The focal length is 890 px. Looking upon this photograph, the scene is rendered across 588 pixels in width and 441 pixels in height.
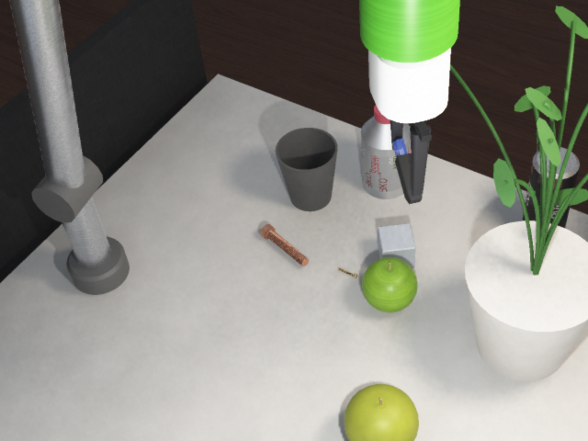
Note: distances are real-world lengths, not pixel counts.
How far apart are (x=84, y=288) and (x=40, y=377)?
0.400 feet

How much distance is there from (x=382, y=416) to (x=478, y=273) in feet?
0.588

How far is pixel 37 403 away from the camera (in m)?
1.019

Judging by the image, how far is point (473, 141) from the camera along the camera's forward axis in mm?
2281

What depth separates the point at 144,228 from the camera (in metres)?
1.183

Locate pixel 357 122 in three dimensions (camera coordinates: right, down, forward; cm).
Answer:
(17.0, -26.0, 236.0)

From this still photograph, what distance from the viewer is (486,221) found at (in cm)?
114.5

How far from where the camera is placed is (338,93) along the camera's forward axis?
2.443 meters

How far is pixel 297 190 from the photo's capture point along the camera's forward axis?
1146 millimetres

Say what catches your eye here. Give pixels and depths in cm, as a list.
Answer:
- cup [306,156]: 118.5 cm
- plug [404,170]: 75.9 cm
- bolt [283,244]: 112.8 cm

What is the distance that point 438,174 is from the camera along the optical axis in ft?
3.960

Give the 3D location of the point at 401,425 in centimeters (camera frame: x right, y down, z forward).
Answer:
(10.9, 20.7, 89.5)

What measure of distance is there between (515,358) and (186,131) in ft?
1.973

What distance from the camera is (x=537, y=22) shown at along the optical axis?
2583 millimetres

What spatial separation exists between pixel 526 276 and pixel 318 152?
363 mm

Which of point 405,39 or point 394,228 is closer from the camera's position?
point 405,39

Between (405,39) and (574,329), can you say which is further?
(574,329)
